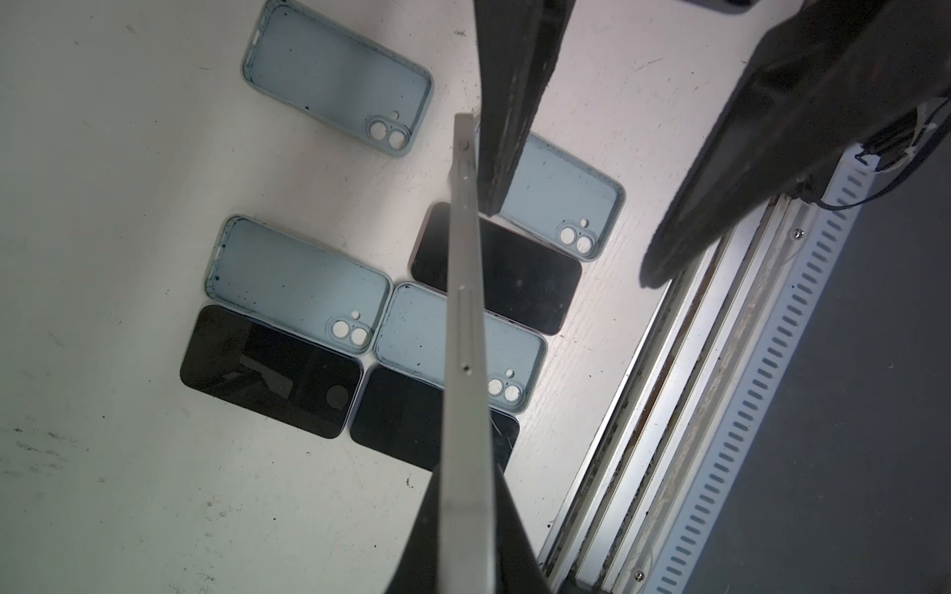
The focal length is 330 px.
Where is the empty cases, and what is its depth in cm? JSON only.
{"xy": [298, 277], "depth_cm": 29.4}
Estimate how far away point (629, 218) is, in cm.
31.5
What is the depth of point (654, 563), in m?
0.336
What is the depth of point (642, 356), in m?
0.326
